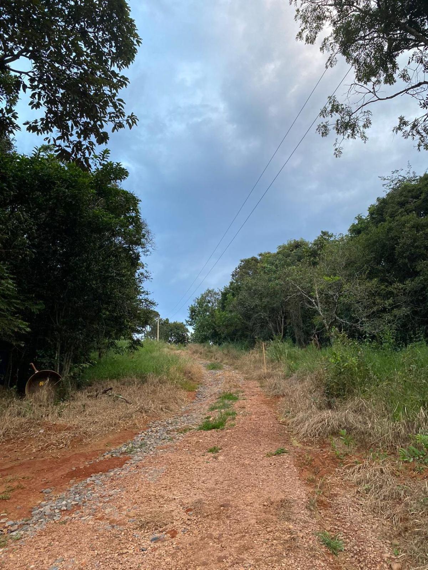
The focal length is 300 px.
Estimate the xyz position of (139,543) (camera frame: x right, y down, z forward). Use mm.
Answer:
(-615, 2129, 2465)

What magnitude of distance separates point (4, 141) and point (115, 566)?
8137 millimetres

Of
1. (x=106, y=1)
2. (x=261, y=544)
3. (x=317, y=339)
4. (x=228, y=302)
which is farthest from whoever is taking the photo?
(x=228, y=302)

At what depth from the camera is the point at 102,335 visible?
8852 mm

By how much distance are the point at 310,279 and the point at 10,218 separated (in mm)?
10142

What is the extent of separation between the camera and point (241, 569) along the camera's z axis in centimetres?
211

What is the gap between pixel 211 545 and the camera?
7.87 feet

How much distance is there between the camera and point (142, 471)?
4051mm

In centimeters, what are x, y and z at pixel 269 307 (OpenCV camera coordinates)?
(322, 131, 1739)

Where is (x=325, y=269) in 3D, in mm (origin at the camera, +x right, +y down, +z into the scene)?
(4114, -575, 11094)

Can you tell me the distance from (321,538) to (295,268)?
13058 mm

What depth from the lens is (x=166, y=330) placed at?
44.3m

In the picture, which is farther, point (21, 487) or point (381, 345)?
point (381, 345)

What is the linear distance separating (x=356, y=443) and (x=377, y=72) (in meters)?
7.46

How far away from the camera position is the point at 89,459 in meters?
4.57

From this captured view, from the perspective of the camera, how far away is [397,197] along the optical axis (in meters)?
11.3

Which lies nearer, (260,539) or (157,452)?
(260,539)

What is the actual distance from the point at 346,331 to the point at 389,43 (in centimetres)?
784

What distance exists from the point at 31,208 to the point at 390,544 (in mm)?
7448

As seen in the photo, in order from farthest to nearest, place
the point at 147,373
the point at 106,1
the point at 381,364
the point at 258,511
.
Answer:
the point at 147,373
the point at 381,364
the point at 106,1
the point at 258,511

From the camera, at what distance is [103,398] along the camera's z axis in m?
7.20

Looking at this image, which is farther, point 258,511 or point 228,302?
point 228,302

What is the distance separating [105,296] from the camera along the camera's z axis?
7.89 m
